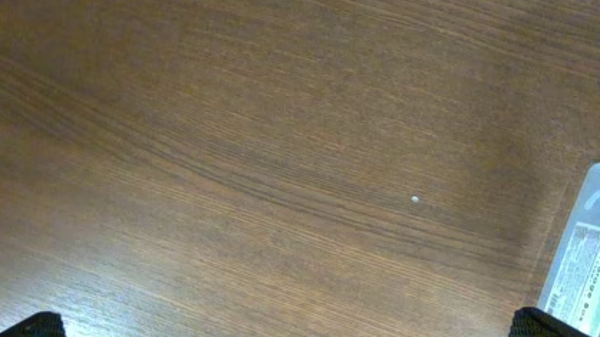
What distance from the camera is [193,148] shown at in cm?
38.9

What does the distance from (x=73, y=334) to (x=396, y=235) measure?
294 millimetres

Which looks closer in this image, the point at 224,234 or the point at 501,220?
the point at 501,220

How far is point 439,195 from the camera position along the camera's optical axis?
0.364 meters

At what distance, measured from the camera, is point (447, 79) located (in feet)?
1.190

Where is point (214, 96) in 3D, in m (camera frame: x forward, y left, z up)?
(0.387, 0.071, 0.060)

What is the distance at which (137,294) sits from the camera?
39.7 cm

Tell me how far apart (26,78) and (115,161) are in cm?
11.4

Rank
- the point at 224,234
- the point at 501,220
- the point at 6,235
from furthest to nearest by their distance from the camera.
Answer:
the point at 6,235 > the point at 224,234 > the point at 501,220

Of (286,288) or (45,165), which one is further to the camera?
(45,165)

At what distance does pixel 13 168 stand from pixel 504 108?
41.9 centimetres

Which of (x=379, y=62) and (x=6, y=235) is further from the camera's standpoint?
(x=6, y=235)

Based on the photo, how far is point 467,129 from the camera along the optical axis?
36.1 cm

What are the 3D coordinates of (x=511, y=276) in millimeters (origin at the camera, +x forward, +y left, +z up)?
(358, -162, -83)

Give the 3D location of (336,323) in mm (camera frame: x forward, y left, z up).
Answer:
(376, -29, -125)

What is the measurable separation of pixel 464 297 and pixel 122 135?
310mm

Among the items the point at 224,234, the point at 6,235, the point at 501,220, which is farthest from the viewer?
the point at 6,235

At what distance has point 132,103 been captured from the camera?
39.6cm

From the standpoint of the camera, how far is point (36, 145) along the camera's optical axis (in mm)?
408

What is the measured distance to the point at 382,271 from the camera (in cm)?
37.0

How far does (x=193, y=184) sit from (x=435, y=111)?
0.205 metres

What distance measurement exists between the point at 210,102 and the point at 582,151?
29.2 cm

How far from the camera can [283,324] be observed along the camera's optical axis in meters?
0.381
